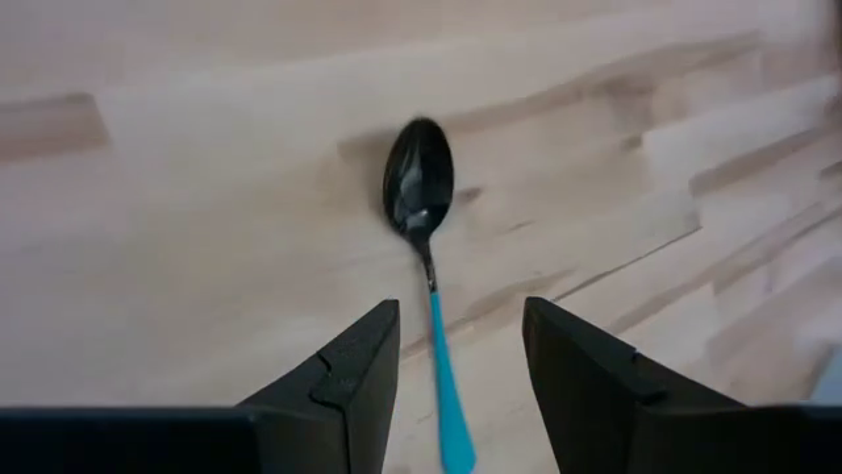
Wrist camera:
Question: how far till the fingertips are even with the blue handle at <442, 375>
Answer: 10.3 centimetres

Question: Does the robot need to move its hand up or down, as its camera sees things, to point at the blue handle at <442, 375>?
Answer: Down

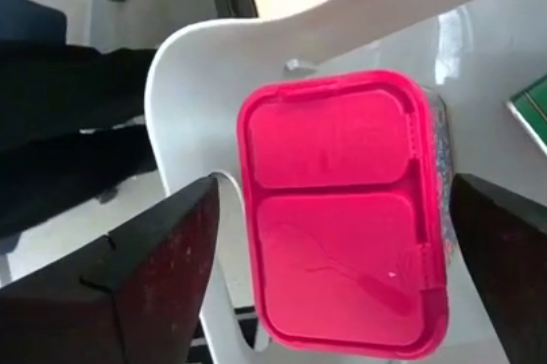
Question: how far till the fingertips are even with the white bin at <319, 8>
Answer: 4.3 centimetres

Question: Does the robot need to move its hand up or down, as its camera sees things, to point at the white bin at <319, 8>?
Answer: Up

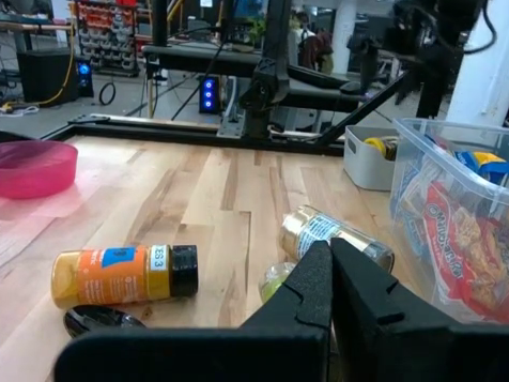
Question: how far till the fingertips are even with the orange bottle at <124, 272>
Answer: 14.3 centimetres

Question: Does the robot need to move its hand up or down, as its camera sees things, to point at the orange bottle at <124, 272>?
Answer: Down

